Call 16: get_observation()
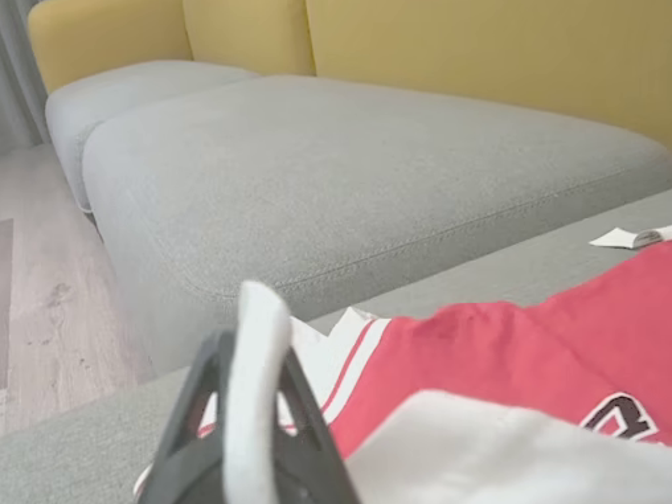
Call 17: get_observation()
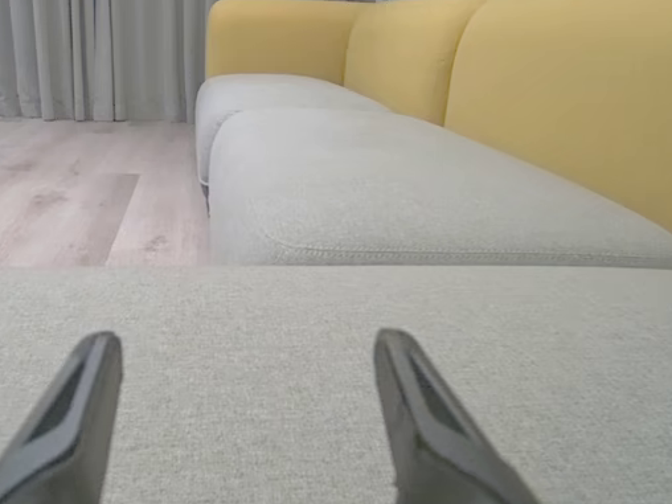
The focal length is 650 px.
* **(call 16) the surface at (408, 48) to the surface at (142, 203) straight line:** 0.63 m
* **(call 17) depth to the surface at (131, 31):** 3.49 m
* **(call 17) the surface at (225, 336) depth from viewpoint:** 0.37 m
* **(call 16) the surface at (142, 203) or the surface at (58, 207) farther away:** The surface at (58, 207)
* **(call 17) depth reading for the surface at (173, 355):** 0.34 m
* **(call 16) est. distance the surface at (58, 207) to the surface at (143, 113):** 1.00 m
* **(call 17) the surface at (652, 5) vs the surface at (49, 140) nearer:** The surface at (652, 5)
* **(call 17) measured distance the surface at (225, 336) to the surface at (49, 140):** 2.87 m
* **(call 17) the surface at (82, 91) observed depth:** 3.52 m
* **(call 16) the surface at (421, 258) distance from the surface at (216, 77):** 1.25 m
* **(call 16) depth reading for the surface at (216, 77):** 1.68 m
